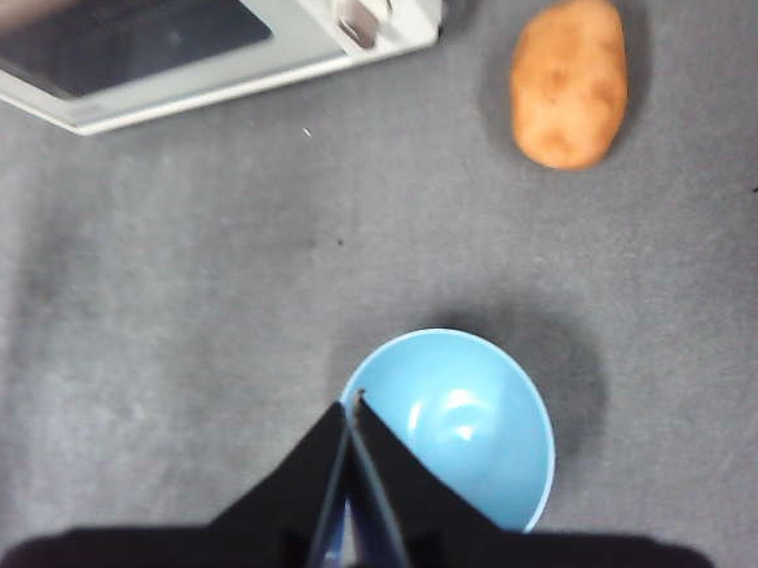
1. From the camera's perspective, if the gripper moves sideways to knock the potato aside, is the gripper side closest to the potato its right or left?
right
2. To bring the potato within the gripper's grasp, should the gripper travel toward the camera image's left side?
no
